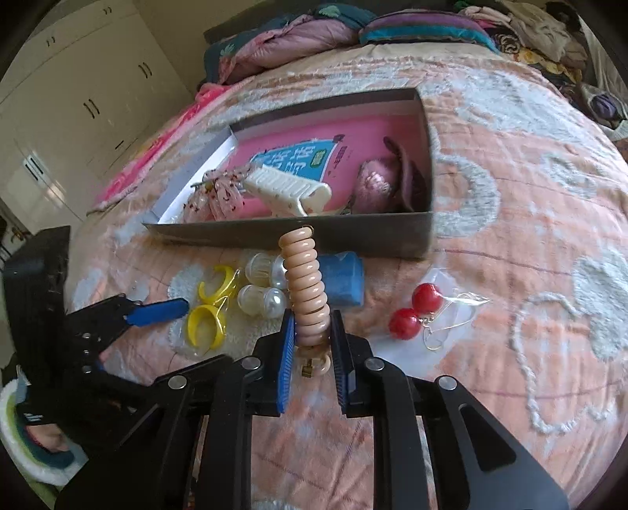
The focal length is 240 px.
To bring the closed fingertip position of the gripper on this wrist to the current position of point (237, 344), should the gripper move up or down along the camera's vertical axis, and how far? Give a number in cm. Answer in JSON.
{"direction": "down", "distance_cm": 2.6}

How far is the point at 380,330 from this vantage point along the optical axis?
127 millimetres

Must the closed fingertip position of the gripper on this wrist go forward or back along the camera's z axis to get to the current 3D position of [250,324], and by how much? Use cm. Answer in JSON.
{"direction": "forward", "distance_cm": 3.6}

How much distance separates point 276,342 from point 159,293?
196 millimetres

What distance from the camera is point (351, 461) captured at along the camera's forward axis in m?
0.094

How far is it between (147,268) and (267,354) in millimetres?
255

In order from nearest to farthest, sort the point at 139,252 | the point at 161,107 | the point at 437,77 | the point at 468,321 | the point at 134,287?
the point at 468,321 < the point at 134,287 < the point at 139,252 < the point at 437,77 < the point at 161,107

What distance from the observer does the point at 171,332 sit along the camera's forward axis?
184mm

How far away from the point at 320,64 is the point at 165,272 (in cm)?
83.6

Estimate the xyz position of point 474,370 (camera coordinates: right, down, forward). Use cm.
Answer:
(8.6, 6.0, 9.6)

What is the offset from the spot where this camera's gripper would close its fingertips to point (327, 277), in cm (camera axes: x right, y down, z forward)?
(0.8, -2.5, 1.0)

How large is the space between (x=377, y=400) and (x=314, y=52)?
1.409 meters

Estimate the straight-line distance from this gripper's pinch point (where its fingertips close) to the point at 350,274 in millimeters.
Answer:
35

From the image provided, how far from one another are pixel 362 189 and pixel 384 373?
0.382ft

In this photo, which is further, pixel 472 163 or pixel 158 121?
pixel 158 121

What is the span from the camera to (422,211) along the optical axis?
12.1 cm

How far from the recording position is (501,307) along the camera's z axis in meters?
0.107

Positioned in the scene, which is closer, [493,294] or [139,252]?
[493,294]

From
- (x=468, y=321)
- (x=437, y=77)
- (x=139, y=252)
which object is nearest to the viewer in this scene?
(x=468, y=321)

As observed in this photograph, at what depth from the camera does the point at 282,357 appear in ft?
0.265

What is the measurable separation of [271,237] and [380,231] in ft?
0.257

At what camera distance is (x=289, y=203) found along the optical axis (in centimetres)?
15.7

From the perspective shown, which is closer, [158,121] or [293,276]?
[293,276]

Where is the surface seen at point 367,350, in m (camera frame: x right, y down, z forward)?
(0.021, 0.036, 0.086)

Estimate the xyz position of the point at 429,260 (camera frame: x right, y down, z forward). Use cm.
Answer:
(7.4, 0.2, 14.0)

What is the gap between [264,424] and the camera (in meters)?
0.121

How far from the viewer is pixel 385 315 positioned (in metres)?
0.135
